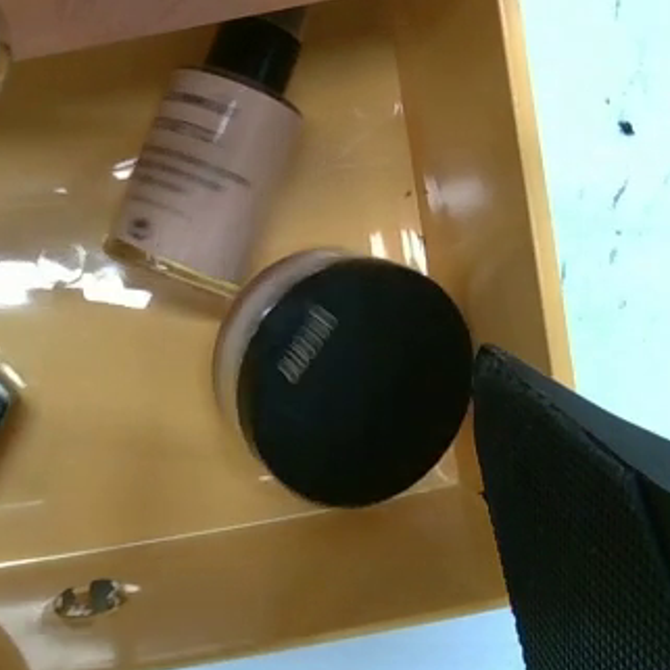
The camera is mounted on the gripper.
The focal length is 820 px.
- fingertip-to-drawer near (117, 476) lateral offset: 3.3 centimetres to the left
- remaining stroke from the fingertips to the drawer near (117, 476): 1.8 centimetres
